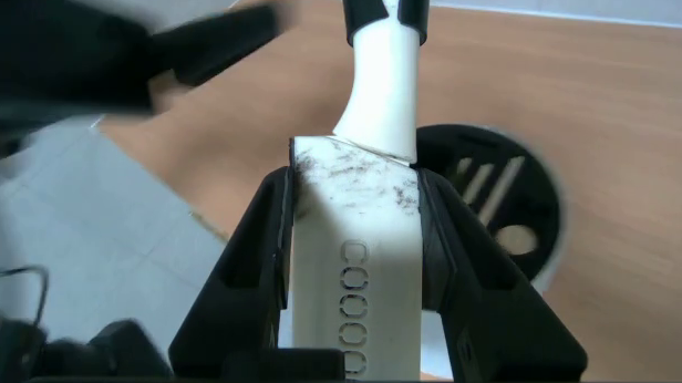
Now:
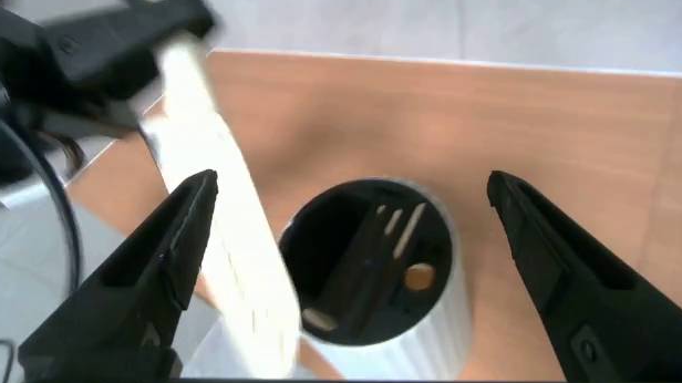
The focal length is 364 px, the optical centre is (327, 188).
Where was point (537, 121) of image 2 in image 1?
[625, 85]
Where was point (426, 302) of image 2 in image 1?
[527, 271]
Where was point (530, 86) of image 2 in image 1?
[620, 46]
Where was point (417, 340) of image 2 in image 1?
hidden
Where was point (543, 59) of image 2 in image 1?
[641, 13]
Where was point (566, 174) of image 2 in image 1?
[657, 147]
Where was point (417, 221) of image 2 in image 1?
[514, 178]
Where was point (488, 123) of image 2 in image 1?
[565, 84]
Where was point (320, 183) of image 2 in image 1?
hidden
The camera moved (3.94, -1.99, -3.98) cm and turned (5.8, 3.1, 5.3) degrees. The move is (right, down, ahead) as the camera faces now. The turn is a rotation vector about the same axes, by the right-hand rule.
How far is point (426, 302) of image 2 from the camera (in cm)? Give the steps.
Same point in image 1: (527, 271)
Lens distortion: small
Corrected for the turn = (527, 271) rotated by (-5.8, -3.1, -5.3) degrees = (515, 290)
Shift in x = 515 - 426 = 89 px
Pixels from centre = 515 - 327 = 188 px
Depth = (focal length * move right - pixels from centre * move ahead) / shift = (364 * 3.94 - 188 * (-3.98)) / 89 = (1434.16 - (-748.24)) / 89 = 2182.4 / 89 = 24.5 cm
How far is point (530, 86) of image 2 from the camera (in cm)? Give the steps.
Same point in image 1: (620, 46)
Lens distortion: small
Corrected for the turn = (620, 46) rotated by (-5.8, -3.1, -5.3) degrees = (568, 68)
Shift in x = 568 - 530 = 38 px
Pixels from centre = 568 - 327 = 241 px
Depth = (focal length * move right - pixels from centre * move ahead) / shift = (364 * 3.94 - 241 * (-3.98)) / 38 = (1434.16 - (-959.18)) / 38 = 2393.34 / 38 = 63.0 cm
